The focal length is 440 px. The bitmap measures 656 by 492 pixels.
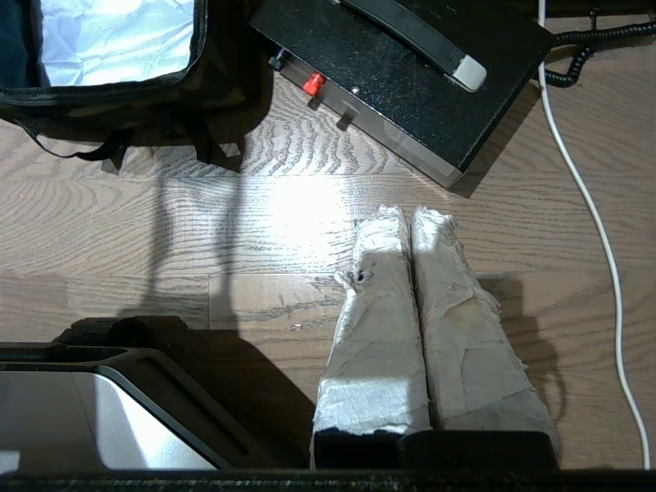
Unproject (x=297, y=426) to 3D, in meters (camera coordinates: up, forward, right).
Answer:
(-0.244, 0.603, -0.040)

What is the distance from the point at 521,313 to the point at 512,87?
11.48 inches

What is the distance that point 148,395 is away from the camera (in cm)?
36.3

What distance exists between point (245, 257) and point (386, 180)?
0.213 m

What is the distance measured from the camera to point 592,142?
0.529m

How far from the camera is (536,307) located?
1.808 feet

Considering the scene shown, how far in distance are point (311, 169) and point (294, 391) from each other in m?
0.299

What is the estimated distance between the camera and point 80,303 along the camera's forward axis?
634 millimetres

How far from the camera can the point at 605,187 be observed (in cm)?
52.9

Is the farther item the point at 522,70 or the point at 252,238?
the point at 252,238

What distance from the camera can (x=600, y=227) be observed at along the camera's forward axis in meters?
0.530

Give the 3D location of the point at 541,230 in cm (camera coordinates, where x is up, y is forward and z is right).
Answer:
(2.0, 54.5, 27.6)

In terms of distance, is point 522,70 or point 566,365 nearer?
point 522,70

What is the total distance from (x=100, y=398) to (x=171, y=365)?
0.082m

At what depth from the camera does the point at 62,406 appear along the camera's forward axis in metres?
0.366

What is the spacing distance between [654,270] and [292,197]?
18.92 inches

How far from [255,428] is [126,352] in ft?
0.773

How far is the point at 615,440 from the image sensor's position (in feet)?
1.803

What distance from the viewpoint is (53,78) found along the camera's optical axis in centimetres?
62.1

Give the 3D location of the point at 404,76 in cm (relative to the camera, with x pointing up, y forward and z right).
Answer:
(16.4, 42.3, 7.5)

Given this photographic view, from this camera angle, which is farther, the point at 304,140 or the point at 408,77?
the point at 304,140
